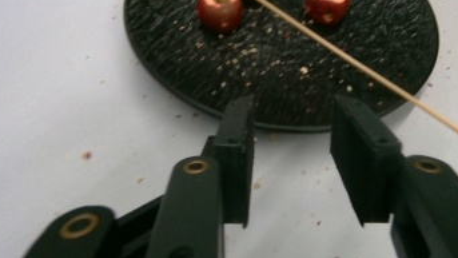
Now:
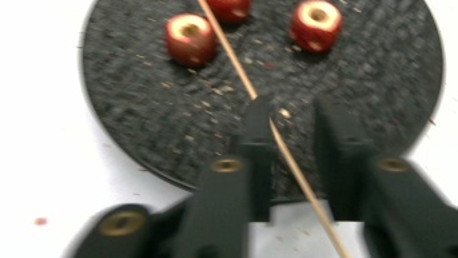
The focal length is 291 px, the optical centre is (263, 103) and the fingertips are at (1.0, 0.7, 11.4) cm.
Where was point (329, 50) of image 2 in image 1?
[338, 24]
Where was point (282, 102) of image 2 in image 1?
[300, 62]
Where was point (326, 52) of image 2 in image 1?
[336, 26]
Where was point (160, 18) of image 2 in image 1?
out of view
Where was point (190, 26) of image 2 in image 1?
out of view
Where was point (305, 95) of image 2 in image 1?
[319, 57]
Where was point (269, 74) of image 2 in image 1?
[287, 41]
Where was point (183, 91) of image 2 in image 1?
[214, 50]
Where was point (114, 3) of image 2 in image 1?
out of view
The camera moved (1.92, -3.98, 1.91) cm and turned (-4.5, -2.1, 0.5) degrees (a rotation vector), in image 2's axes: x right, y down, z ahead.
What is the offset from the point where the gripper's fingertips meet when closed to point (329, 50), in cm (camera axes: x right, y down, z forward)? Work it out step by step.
In image 1: (338, 24)
Lens distortion: small
Without the rotation = (338, 24) rotated by (4.5, 2.1, -0.5) degrees = (351, -3)
Parallax in y = -3 − 50 = -53 px
Pixels from centre = -3 − 103 = -106 px
Depth = (focal length × move down − pixels from centre × move ahead) ÷ parallax = (291 × (-3.98) − (-106) × 1.91) ÷ (-53) = (-1158.18 − (-202.46)) ÷ (-53) = -955.72 ÷ (-53) = 18.0 cm
Right of the camera = (x − centre x) × depth ÷ focal length = (329 − 263) × 18.0 ÷ 291 = 4.1 cm
Down from the camera = (y − centre y) × depth ÷ focal length = (50 − 103) × 18.0 ÷ 291 = -3.3 cm
From the fingertips = (right, down, depth) − fingertips = (4.1, -3.3, 18.0) − (1.0, 0.7, 11.4) = (3.1, -4.0, 6.6) cm
Would the fingertips close on that exact spot? no
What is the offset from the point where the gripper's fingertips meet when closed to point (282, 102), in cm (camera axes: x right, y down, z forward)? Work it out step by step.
In image 1: (300, 62)
Lens distortion: small
Without the rotation = (300, 62) rotated by (4.5, 2.1, -0.5) degrees = (311, 38)
Parallax in y = 38 − 102 = -64 px
Pixels from centre = 38 − 103 = -65 px
Depth = (focal length × move down − pixels from centre × move ahead) ÷ parallax = (291 × (-3.98) − (-65) × 1.91) ÷ (-64) = (-1158.18 − (-124.15)) ÷ (-64) = -1034.03 ÷ (-64) = 16.2 cm
Right of the camera = (x − centre x) × depth ÷ focal length = (282 − 263) × 16.2 ÷ 291 = 1.1 cm
Down from the camera = (y − centre y) × depth ÷ focal length = (102 − 103) × 16.2 ÷ 291 = -0.1 cm
From the fingertips = (right, down, depth) − fingertips = (1.1, -0.1, 16.2) − (1.0, 0.7, 11.4) = (0.1, -0.8, 4.8) cm
Would the fingertips close on that exact spot? no
